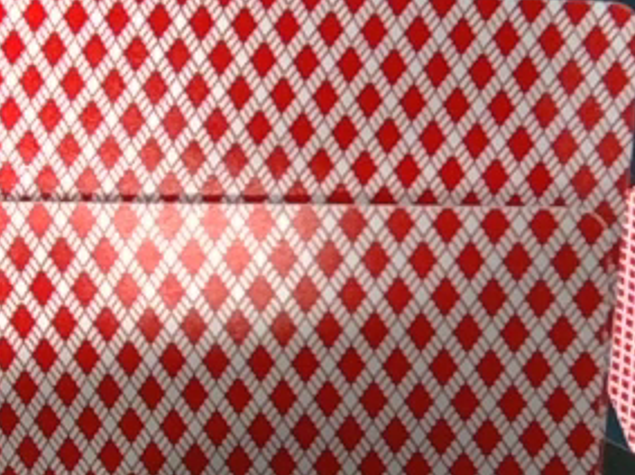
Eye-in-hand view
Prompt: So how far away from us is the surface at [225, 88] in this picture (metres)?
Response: 0.092

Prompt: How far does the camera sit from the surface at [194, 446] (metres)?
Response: 0.087

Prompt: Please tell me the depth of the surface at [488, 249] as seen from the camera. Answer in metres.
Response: 0.088

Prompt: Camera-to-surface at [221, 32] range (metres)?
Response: 0.092

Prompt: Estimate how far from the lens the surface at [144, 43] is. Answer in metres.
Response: 0.091

